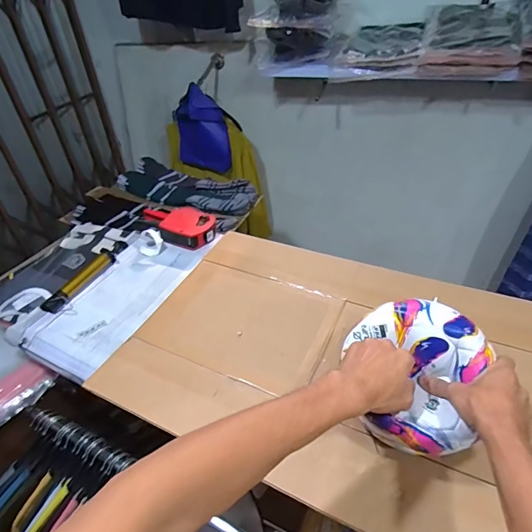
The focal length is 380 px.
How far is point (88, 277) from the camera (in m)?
0.875
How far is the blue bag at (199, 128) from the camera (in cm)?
165.2
